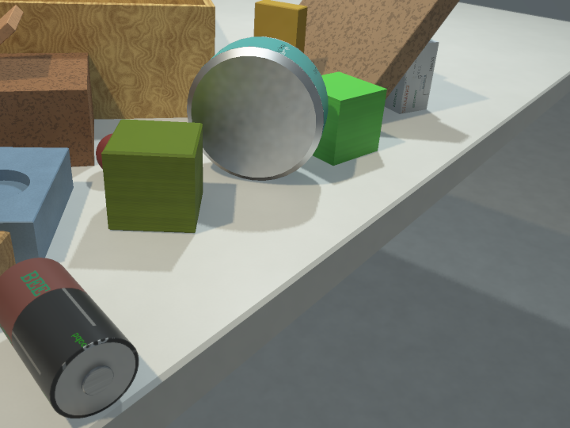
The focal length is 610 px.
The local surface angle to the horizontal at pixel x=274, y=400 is 0 deg.
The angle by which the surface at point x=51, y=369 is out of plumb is 34 deg.
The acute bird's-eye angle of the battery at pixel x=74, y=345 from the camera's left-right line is 50 deg.
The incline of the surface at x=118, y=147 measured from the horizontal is 1 deg.
